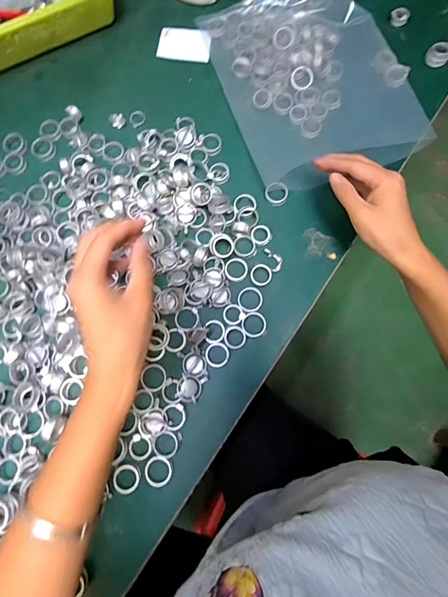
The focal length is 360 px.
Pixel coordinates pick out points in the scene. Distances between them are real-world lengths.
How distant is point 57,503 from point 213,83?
1.591 ft

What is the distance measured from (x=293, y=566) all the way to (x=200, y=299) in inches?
9.59

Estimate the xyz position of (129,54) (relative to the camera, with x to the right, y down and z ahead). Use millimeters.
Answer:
(-134, -348, 480)

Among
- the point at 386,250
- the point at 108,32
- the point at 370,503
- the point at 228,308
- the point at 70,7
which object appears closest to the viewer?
the point at 370,503

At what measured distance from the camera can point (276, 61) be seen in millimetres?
445

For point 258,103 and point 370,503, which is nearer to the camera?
point 370,503

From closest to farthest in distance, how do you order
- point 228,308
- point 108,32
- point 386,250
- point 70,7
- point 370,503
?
point 370,503
point 386,250
point 228,308
point 70,7
point 108,32

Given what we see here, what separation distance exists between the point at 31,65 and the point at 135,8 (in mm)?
173

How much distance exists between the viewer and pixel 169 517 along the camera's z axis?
1.238 ft

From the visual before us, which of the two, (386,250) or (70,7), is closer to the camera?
(386,250)

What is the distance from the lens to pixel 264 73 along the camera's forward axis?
1.465 ft

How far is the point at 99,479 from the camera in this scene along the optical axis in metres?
0.271

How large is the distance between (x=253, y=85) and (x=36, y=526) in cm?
50.4

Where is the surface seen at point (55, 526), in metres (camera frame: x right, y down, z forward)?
(-0.115, 0.154, 0.259)

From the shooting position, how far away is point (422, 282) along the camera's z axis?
0.337 meters

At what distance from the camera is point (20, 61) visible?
0.471m

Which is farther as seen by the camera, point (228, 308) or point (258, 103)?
point (258, 103)

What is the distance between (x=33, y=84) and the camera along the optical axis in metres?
0.467

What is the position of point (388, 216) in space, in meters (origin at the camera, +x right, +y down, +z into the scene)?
(0.155, -0.078, 0.330)

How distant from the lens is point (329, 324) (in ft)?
3.709

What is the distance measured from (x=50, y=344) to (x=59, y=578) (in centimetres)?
21.5

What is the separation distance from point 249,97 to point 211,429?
0.408 meters

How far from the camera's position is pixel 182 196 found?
419 mm
